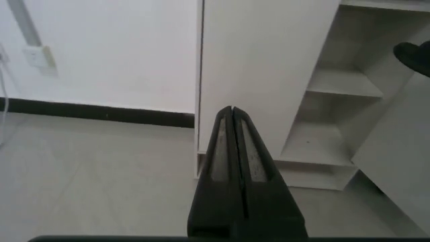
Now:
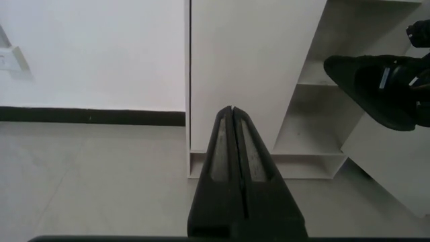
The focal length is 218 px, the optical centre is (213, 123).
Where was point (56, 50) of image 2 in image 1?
[80, 49]
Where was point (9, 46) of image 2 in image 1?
[40, 44]
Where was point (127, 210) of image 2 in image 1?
[134, 205]
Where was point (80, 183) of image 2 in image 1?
[93, 175]
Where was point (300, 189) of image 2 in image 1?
[307, 198]
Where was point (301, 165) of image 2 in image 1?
[309, 174]
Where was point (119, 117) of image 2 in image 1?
[134, 116]
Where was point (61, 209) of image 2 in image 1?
[73, 198]
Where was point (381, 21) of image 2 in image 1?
[397, 31]
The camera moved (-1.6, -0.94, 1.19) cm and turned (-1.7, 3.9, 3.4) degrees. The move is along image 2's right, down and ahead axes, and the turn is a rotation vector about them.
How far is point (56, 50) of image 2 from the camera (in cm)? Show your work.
In image 1: (80, 49)
Lens distortion: small
Without the rotation = (80, 49) rotated by (1.7, -3.9, -3.4) degrees = (52, 47)
Shift in x = 52 - 56 = -4 px, too small to triangulate
Depth ≈ 60.5 cm
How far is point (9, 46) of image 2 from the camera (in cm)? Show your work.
In image 1: (40, 44)
Lens distortion: small
Without the rotation = (40, 44) rotated by (1.7, -3.9, -3.4) degrees = (7, 43)
Shift in y = 43 - 46 = -3 px, too small to triangulate
Depth ≈ 58.8 cm
